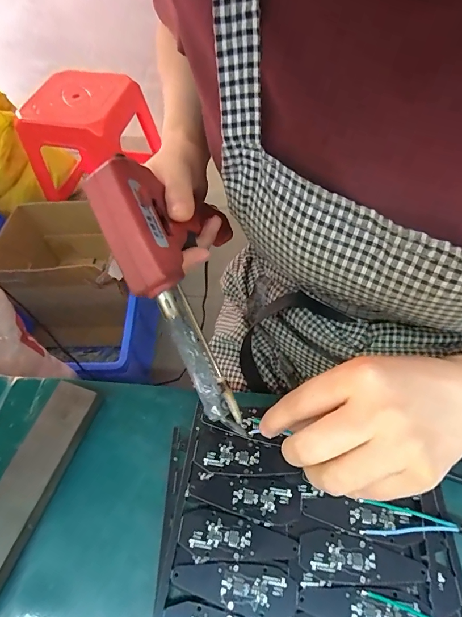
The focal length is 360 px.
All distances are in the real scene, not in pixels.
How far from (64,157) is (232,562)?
4.514 feet

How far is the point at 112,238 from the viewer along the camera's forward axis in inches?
8.46

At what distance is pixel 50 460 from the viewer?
0.755 feet

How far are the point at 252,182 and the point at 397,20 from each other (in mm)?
107

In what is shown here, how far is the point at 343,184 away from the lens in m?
0.194

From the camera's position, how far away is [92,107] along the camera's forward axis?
1.022 m

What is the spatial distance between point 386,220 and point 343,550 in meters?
0.182

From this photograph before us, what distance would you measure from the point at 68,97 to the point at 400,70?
1129mm

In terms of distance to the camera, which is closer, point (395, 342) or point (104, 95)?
point (395, 342)

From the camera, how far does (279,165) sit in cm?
21.1

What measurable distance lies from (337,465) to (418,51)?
7.84 inches

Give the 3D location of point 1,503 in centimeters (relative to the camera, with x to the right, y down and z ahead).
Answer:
(-13.8, 11.7, 21.6)

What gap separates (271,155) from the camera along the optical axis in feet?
0.696

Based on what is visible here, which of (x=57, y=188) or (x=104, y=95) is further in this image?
(x=57, y=188)

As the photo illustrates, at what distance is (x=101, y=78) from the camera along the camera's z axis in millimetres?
1037

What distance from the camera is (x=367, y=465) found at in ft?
0.583

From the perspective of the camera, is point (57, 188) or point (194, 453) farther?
point (57, 188)

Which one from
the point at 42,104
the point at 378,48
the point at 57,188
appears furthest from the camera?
the point at 57,188

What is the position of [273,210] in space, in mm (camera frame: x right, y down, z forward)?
(27, -62, 228)

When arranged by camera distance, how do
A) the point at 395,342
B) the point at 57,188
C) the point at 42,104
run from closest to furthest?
the point at 395,342 < the point at 42,104 < the point at 57,188

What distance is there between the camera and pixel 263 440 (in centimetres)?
23.8

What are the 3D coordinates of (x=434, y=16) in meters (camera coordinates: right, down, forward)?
(0.089, -0.127, 0.157)

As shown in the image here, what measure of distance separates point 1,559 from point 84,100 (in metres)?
1.148
